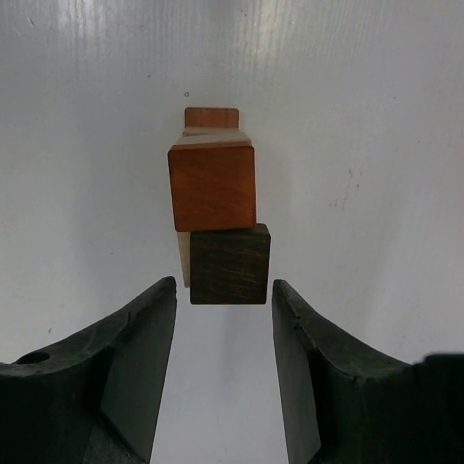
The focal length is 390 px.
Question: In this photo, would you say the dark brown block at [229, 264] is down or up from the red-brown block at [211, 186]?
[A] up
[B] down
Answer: B

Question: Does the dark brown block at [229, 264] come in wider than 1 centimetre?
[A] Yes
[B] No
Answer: A

